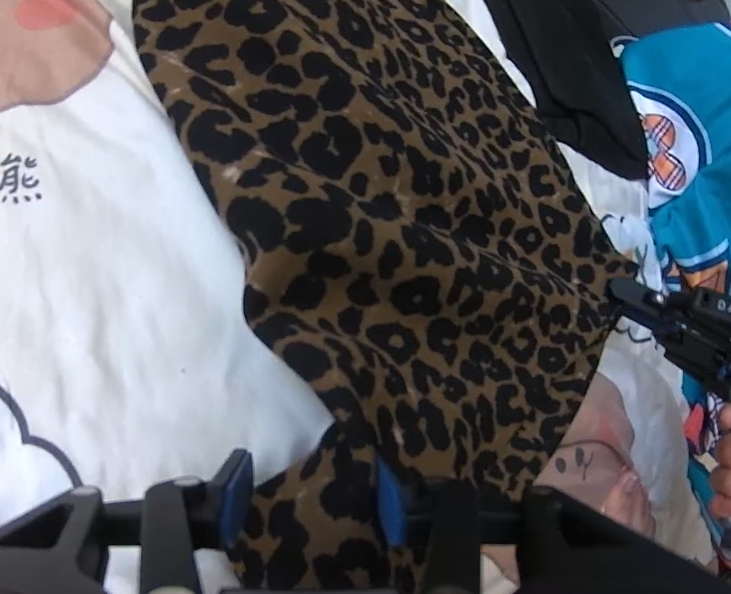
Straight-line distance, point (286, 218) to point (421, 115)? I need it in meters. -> I get 0.120 m.
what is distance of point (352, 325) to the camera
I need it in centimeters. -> Maybe 19.6 cm.
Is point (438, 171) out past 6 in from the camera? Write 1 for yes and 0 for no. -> 1
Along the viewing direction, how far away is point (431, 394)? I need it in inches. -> I'd say 8.2 in.
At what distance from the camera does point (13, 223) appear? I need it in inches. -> 5.7 in, roughly.
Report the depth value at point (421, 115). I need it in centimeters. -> Close to 24.9 cm.
